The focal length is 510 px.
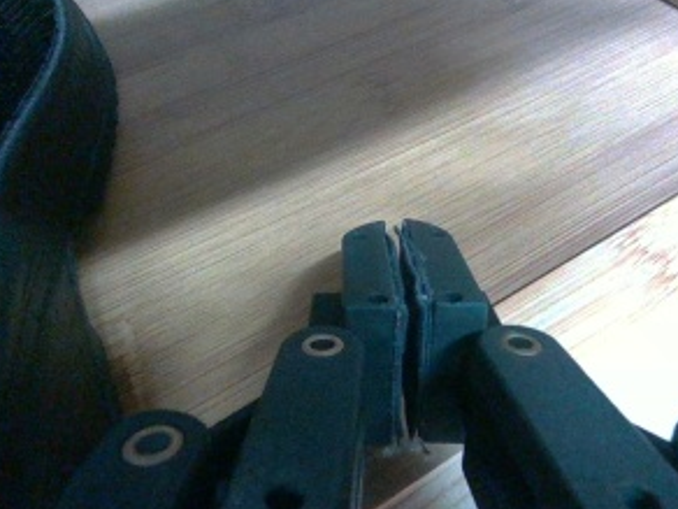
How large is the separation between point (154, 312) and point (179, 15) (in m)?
0.115

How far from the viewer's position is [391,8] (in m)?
0.174

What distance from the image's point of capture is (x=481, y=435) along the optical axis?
0.228 ft

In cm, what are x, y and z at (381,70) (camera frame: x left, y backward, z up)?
(-1.3, -15.7, 5.7)

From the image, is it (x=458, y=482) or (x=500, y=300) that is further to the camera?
(x=500, y=300)

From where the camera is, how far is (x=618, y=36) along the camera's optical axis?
0.162 meters

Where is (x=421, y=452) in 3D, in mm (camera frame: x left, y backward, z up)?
(-14, -86, -34)

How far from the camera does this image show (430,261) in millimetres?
85

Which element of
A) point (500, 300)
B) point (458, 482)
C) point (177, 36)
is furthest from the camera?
point (177, 36)

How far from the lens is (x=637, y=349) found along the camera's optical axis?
0.350 feet

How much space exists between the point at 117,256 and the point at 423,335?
0.274 feet

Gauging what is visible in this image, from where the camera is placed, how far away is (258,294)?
117 millimetres

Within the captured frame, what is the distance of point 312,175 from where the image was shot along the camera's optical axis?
0.445 ft

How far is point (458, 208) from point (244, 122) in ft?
0.218

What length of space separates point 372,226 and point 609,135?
8.4 centimetres

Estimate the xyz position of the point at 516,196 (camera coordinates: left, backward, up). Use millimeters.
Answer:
(-46, -130, 15)

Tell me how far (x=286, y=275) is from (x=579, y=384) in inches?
2.84

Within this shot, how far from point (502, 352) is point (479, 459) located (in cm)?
1.6

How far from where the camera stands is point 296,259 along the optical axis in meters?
0.122

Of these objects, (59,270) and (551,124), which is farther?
(551,124)

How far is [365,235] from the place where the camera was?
0.096 metres

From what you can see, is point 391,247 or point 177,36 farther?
point 177,36

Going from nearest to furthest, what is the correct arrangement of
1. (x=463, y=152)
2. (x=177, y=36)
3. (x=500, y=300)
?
(x=500, y=300) → (x=463, y=152) → (x=177, y=36)
